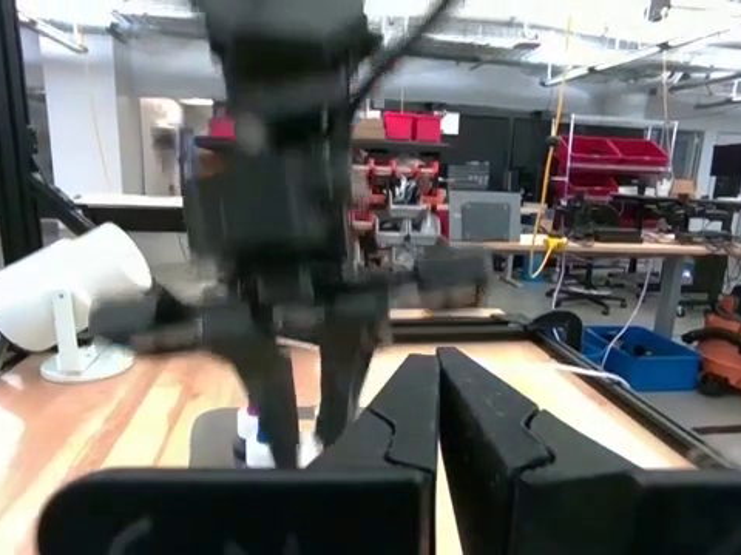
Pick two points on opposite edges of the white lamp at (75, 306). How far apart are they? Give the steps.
Physical size ≈ 16.7 cm
Endpoints: (46, 248), (110, 377)
Size in the image = √((110 − 46)² + (377 − 248)²) = 144 px
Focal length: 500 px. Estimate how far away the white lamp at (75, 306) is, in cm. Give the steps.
Depth = focal length × physical size ÷ size in the image = 500 × 16.7 ÷ 144 = 58.0 cm
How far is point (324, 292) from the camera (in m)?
0.223
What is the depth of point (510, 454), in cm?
6.1
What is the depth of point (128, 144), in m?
4.494
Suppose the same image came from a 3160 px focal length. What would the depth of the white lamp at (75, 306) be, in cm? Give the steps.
Depth = focal length × physical size ÷ size in the image = 3160 × 16.7 ÷ 144 = 366.5 cm
